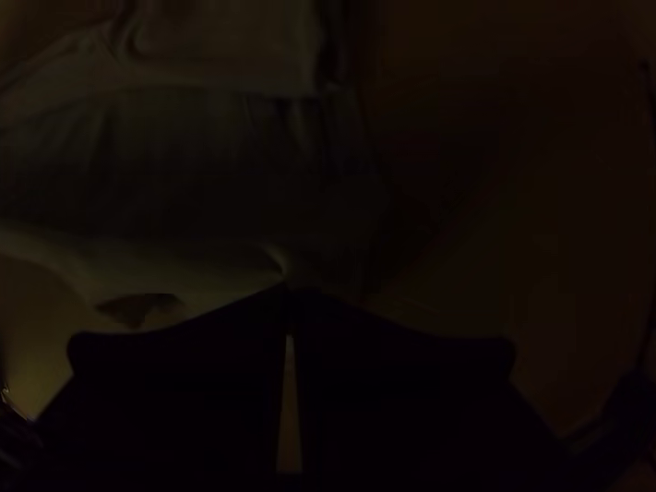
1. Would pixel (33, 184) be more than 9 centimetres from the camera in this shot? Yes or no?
Yes.
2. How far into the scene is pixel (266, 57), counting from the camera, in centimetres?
It's 19.0 centimetres away.
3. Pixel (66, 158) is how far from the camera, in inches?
Depth: 7.3 inches.
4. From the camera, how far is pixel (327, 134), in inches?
It's roughly 7.8 inches from the lens.
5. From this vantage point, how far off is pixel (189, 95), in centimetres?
20.1 centimetres from the camera.
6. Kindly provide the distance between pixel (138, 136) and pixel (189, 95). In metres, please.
The distance is about 0.055 metres.
